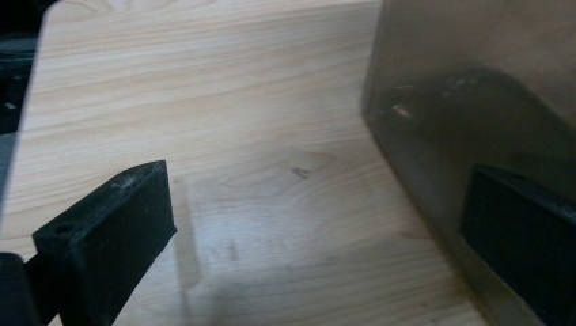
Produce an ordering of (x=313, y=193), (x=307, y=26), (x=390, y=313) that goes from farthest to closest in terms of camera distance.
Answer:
(x=307, y=26)
(x=313, y=193)
(x=390, y=313)

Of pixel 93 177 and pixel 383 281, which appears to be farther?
pixel 93 177

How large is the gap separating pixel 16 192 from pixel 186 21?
159 mm

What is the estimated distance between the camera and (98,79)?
191 mm

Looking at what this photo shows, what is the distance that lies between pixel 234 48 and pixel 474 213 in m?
0.186

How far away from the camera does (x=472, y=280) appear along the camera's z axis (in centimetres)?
13.1

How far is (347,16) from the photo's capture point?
23.8 cm

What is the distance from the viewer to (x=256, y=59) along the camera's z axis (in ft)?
0.679

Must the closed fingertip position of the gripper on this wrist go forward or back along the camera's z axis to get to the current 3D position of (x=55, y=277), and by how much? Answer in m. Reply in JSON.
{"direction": "back", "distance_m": 0.059}

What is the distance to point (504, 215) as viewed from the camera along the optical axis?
7.2 centimetres

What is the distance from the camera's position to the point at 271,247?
0.448 ft

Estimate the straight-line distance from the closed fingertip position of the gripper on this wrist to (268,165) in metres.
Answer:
0.052

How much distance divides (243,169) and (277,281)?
0.060 metres

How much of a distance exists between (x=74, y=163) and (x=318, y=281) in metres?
0.141

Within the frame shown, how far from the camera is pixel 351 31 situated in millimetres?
227

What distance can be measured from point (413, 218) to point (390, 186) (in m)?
0.019

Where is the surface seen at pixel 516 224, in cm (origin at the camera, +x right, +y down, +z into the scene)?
(5.4, 1.5, 6.9)

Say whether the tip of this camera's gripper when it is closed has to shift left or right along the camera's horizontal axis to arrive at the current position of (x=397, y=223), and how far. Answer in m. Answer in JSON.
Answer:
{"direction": "right", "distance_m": 0.044}

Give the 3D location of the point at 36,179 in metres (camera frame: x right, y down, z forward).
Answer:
(-0.130, 0.009, 0.151)

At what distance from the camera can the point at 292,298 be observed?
0.411 ft

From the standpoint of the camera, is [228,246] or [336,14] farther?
[336,14]

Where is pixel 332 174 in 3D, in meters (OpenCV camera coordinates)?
(0.024, 0.006, 0.159)

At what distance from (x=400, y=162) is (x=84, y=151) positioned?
17.3 cm

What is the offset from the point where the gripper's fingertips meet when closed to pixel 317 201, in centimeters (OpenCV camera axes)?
(0.5, 1.2, 3.6)

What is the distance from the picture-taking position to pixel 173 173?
6.14 inches

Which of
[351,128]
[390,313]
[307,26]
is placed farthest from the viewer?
[307,26]
